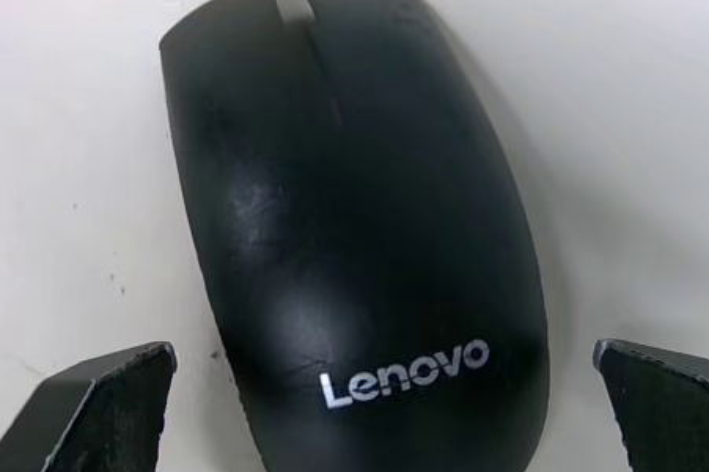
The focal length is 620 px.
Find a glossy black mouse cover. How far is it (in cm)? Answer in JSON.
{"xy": [360, 228], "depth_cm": 9.7}
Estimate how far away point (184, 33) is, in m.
0.121
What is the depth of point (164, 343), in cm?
10.5
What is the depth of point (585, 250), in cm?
11.7
